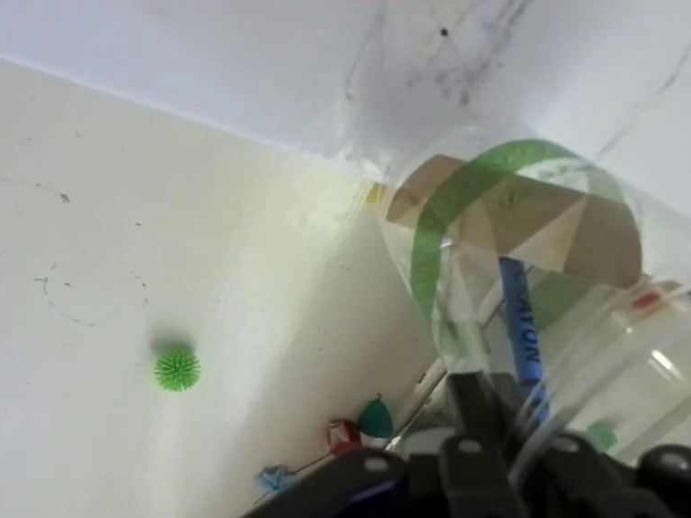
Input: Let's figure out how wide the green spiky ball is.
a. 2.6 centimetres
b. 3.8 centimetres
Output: b
